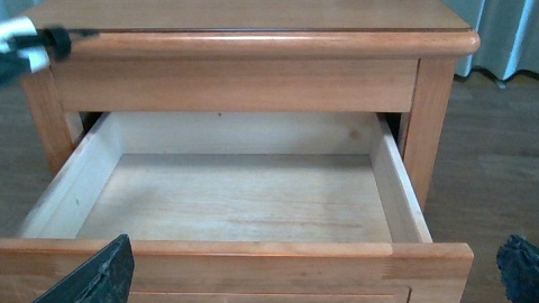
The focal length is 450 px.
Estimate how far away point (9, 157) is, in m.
1.153
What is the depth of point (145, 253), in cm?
31.1
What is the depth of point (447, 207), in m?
0.957
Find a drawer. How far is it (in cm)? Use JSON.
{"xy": [273, 221], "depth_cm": 49.0}
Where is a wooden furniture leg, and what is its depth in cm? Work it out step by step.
Pixel: (420, 134)
Edges: (401, 125), (440, 133)
Size in pixels = √((440 - 401)² + (133 - 125)²) = 40 px
Physical size ≈ 4.3 cm
Depth = focal length × physical size / size in pixels = 450 × 4.3 / 40 = 48.4 cm
